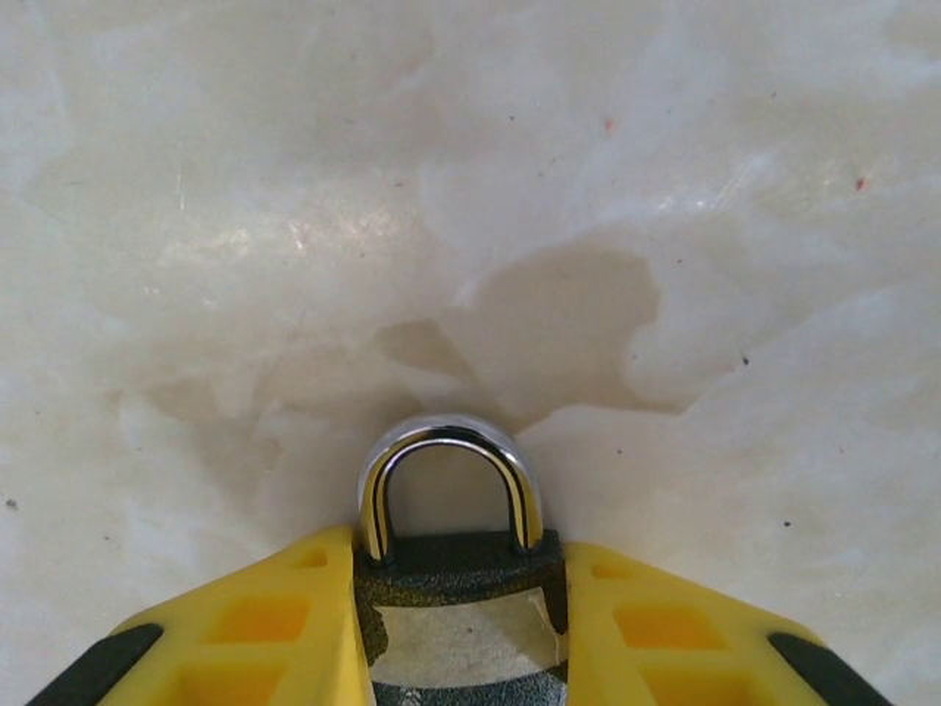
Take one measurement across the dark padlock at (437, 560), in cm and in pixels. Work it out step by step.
Physical span ≈ 3.1 cm
Endpoints: (355, 560), (563, 560)
Apparent span = 563 - 355 = 208 px
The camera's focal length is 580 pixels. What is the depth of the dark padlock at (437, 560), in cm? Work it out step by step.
Depth = focal length × physical span / apparent span = 580 × 3.1 / 208 = 8.6 cm
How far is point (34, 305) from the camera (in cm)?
8.3
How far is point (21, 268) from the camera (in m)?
0.08
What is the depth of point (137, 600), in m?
0.10
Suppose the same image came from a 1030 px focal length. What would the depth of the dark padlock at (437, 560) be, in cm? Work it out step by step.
Depth = focal length × physical span / apparent span = 1030 × 3.1 / 208 = 15.4 cm
